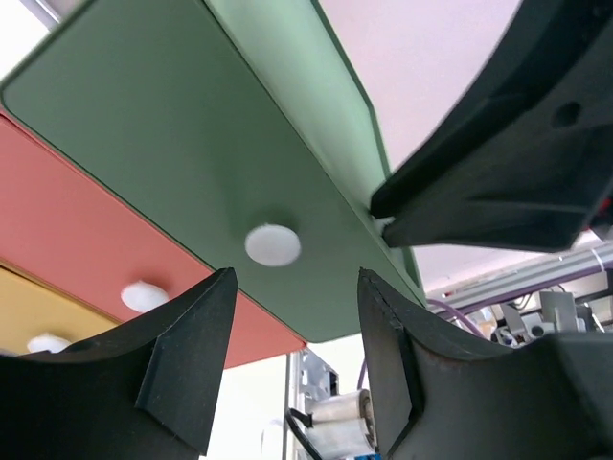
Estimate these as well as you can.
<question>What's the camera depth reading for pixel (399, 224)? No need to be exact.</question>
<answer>approx. 16 cm</answer>
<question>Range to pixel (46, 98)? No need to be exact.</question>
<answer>approx. 11 cm</answer>
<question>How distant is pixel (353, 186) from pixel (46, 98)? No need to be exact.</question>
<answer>approx. 11 cm</answer>
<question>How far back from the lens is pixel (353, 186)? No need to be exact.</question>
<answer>approx. 16 cm</answer>
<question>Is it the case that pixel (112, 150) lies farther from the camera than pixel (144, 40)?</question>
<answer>yes</answer>
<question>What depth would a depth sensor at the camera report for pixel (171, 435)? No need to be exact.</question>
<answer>approx. 8 cm</answer>
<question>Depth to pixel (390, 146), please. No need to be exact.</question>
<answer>approx. 54 cm</answer>
